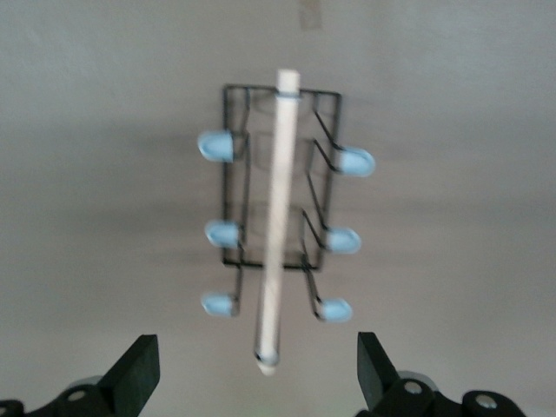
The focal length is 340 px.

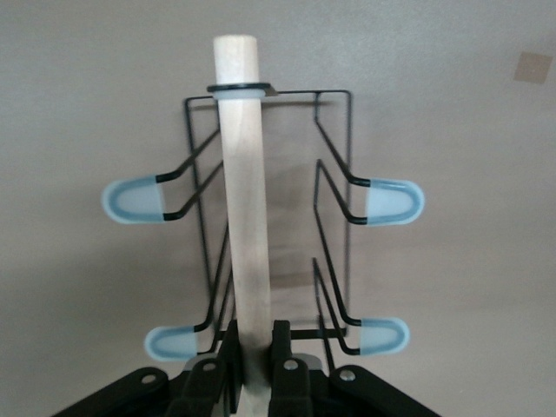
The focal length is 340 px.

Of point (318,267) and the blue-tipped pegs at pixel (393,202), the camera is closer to the blue-tipped pegs at pixel (393,202).
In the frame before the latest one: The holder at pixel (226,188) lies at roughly 421 mm from the camera.
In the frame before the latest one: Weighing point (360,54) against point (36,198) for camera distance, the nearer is point (360,54).
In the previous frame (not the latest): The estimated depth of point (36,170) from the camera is 413 mm.
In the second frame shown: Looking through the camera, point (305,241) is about 337 mm away.
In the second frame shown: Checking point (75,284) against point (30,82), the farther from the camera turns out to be point (75,284).
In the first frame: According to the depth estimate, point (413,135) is 397 mm from the camera.
